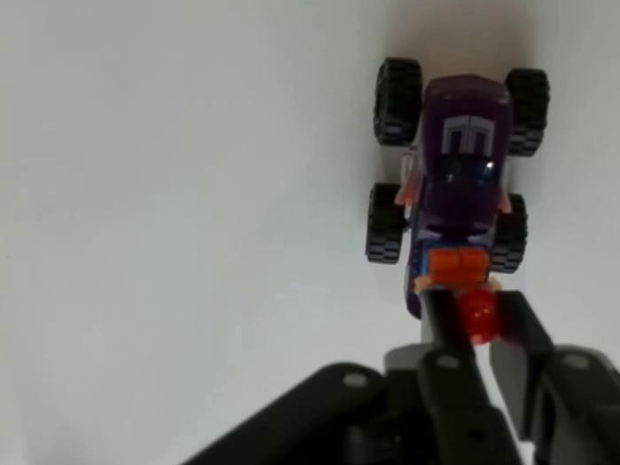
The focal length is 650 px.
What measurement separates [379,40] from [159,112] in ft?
0.258

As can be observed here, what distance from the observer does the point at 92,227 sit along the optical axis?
0.812 ft

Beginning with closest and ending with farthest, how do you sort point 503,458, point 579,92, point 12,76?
point 503,458
point 579,92
point 12,76

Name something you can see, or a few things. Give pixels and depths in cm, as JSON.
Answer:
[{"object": "orange block", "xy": [454, 263], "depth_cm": 17.6}, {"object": "toy car", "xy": [463, 143], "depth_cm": 17.9}]

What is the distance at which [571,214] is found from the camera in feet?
0.739

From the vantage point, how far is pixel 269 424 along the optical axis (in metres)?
0.107

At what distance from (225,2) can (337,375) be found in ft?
0.471

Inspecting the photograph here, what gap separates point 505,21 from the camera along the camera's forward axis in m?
0.208

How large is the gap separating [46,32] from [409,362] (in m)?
0.169

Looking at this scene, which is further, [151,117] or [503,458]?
[151,117]

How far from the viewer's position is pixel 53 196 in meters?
0.245

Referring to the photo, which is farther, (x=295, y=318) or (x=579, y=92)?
(x=295, y=318)

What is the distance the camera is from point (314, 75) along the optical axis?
22.1cm

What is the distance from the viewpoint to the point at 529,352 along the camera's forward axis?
0.132 metres

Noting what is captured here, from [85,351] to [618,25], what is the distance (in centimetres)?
22.8

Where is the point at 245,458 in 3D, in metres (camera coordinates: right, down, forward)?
(-0.010, 0.034, 0.098)

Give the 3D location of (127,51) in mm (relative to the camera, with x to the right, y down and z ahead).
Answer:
(-60, -60, 225)

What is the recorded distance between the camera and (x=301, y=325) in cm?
25.1
